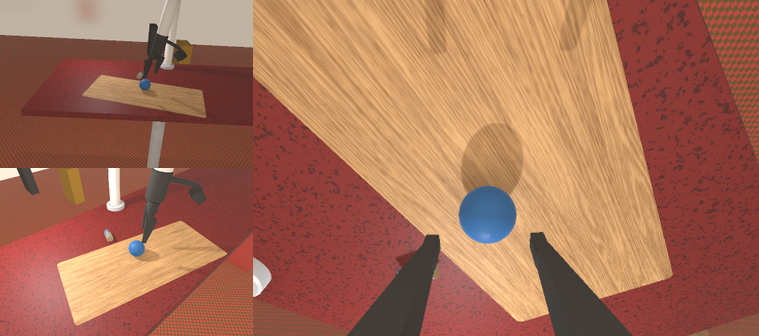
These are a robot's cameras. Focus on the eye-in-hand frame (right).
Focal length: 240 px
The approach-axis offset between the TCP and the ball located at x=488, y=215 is 3.5 centimetres.
